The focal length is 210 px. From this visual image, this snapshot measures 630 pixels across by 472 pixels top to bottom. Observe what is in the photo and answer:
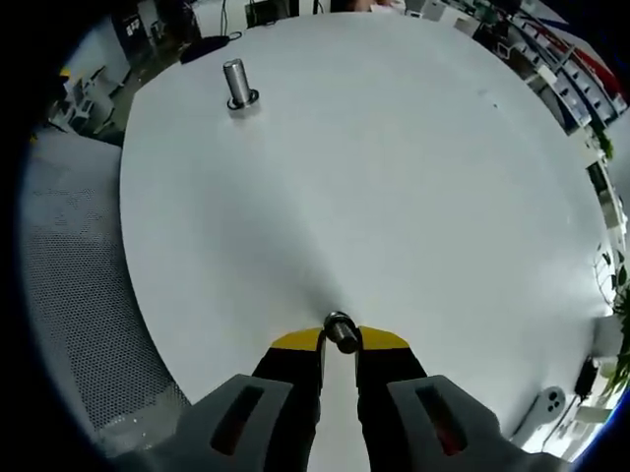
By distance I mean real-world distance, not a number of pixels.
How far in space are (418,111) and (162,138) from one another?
0.325m

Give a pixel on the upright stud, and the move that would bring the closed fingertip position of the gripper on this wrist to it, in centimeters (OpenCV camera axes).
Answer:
(236, 85), offset (-10.0, -20.0, 1.7)

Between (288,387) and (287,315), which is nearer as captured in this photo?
(288,387)

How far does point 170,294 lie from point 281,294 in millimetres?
105

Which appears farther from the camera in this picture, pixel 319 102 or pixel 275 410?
pixel 319 102

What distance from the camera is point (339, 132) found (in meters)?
0.187

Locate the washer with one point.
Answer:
[341, 330]

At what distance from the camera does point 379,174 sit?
6.98 inches

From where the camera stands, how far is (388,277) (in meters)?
0.156

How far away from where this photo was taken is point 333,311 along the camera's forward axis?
14.8cm

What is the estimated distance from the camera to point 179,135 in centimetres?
18.0

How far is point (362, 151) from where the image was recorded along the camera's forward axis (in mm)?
182

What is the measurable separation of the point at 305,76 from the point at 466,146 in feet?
0.727

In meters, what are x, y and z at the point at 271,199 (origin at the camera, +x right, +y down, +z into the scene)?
(-0.048, -0.031, 0.166)

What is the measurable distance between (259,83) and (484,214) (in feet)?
1.024

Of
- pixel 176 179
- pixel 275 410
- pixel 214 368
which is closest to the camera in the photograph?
pixel 275 410

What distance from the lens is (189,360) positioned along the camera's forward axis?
127 millimetres

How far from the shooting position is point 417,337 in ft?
0.476

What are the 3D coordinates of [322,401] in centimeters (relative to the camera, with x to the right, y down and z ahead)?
(-0.6, 13.3, 12.9)

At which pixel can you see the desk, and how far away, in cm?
(394, 177), 17.7 cm
